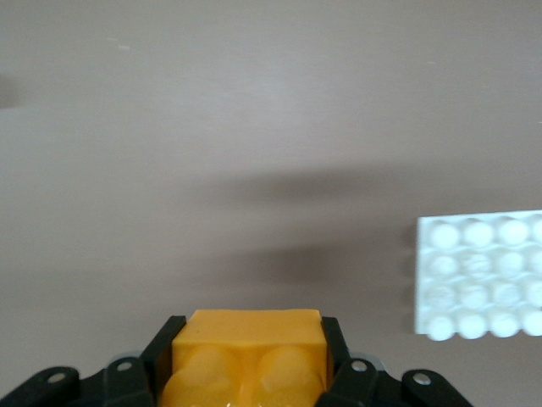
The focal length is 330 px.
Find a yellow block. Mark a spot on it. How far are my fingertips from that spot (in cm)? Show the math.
Where the fingertips would meet: pixel (253, 331), depth ≈ 16.4 cm
Yellow block: pixel (235, 358), depth ≈ 12.8 cm
Forward = object depth - fingertip depth = 12.8 - 16.4 = -3.6 cm
Right of the fingertips ≈ -0.4 cm
Down from the fingertips ≈ -0.3 cm
Distance = √(forward² + right² + down²) = √((-3.6)² + (-0.4)² + (-0.3)²) = 3.6 cm
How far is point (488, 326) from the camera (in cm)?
32.9
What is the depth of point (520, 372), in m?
0.359
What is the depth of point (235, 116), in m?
0.307
